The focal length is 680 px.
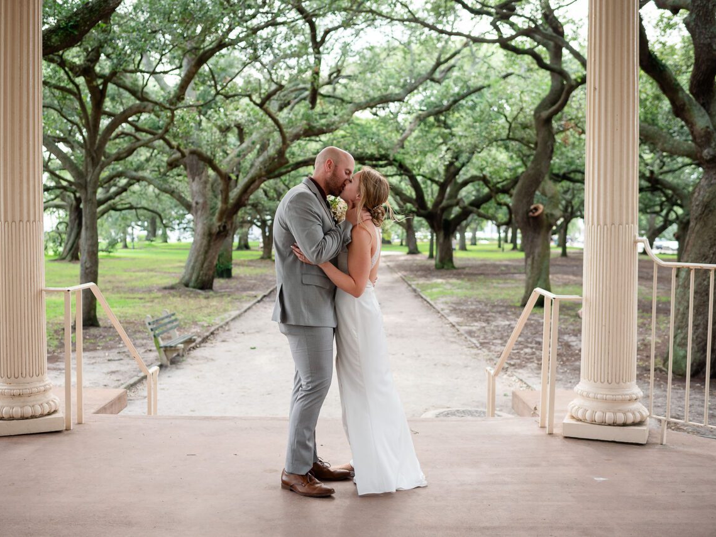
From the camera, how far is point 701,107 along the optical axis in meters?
9.07

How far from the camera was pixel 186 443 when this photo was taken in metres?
4.36

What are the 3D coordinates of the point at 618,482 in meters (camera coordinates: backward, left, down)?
(-3.78, -1.43, 1.17)

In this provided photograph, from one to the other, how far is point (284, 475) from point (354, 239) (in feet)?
4.26

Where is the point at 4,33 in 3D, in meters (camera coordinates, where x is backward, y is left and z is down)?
(-4.35, 2.28, -1.52)

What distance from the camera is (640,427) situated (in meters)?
4.48

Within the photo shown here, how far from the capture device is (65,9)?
29.2 ft

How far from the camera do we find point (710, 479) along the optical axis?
12.6 feet

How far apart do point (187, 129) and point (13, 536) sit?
1095cm

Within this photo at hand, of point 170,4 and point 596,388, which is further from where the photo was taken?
point 170,4

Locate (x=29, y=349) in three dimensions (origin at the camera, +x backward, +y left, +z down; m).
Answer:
(-4.45, 2.16, 0.54)

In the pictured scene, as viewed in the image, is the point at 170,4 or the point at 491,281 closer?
the point at 170,4

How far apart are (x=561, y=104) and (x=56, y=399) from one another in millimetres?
11602

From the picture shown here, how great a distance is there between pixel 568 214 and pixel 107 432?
127 ft

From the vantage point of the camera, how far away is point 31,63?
14.5ft

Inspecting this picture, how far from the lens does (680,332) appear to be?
352 inches

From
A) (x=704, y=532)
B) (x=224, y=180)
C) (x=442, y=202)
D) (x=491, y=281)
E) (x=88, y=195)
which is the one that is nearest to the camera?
(x=704, y=532)

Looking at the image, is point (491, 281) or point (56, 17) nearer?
point (56, 17)

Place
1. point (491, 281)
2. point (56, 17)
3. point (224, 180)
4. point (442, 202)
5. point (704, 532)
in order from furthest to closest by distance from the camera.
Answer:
point (442, 202)
point (491, 281)
point (224, 180)
point (56, 17)
point (704, 532)

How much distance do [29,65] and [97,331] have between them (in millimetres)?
8587

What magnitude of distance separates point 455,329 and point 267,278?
13329 millimetres

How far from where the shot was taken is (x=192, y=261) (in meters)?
19.5

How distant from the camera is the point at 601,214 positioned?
4.51 m
